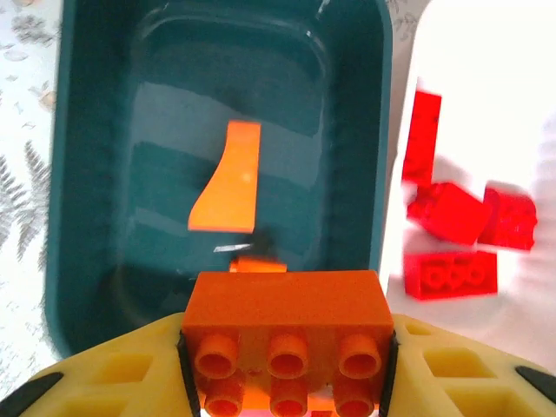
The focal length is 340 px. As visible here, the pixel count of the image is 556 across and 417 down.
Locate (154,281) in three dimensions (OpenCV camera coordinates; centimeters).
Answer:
(-8.4, 4.8, 22.4)

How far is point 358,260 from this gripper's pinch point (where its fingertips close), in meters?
0.11

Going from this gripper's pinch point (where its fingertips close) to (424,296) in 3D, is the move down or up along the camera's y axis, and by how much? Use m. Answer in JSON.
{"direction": "down", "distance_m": 0.028}

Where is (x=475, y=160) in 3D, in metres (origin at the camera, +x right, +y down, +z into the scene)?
(0.154, -0.039, 0.266)

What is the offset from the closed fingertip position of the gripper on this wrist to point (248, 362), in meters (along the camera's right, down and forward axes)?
(-0.009, 0.000, -0.019)

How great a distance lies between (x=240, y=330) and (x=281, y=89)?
0.650 feet

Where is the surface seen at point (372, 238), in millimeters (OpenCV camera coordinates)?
(49, 16, 183)

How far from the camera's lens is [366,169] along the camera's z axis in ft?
0.64

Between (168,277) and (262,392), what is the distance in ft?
0.53

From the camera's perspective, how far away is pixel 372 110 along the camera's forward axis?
19.2 cm

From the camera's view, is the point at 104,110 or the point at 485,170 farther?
the point at 485,170

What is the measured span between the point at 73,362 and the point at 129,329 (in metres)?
0.16

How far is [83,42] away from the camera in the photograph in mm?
164

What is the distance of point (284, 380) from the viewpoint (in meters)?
0.08

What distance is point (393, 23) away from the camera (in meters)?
0.25

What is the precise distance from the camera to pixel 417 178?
234 millimetres

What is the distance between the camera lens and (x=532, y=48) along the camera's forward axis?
0.794 ft

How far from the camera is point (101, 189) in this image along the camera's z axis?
0.20 meters

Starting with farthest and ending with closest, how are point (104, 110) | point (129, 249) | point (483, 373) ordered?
point (129, 249) > point (104, 110) > point (483, 373)

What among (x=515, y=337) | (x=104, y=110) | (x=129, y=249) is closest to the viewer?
(x=104, y=110)

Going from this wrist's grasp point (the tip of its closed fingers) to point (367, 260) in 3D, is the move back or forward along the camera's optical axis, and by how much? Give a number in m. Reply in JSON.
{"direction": "forward", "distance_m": 0.092}

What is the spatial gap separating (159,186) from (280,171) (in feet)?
0.27

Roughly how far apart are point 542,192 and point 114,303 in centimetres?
32.0

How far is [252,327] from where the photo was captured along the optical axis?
7.0cm

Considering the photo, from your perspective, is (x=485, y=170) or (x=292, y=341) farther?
(x=485, y=170)

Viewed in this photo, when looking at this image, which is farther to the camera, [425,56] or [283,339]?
[425,56]

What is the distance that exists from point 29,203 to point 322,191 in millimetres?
191
